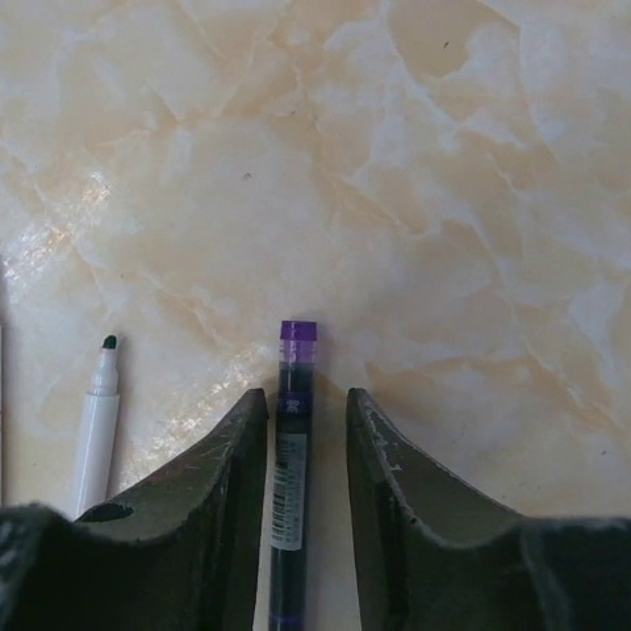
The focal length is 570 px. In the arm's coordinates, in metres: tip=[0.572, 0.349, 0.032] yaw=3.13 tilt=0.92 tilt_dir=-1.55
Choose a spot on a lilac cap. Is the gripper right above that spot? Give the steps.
Lilac cap: pixel (297, 329)
Spot straight below the gripper: (308, 397)
Error right in the image ≈ -0.003 m
Error up in the image ≈ 0.018 m
Image right, in the arm's axes = (cos(yaw), sin(yaw)) = (cos(3.13), sin(3.13)) = (-1.000, 0.012)
Image up, in the arm's axes = (-sin(yaw), cos(yaw)) = (-0.012, -1.000)
Move = error right × image right + error up × image up = -0.003 × (-1.000, 0.012) + 0.018 × (-0.012, -1.000) = (0.003, -0.018) m
New position = tip + move = (0.572, 0.349) + (0.003, -0.018) = (0.575, 0.331) m
Length of the move = √(0.003² + (-0.018)²) = 0.018 m
Lined up (within 0.02 m)? 0.018 < 0.02, so yes
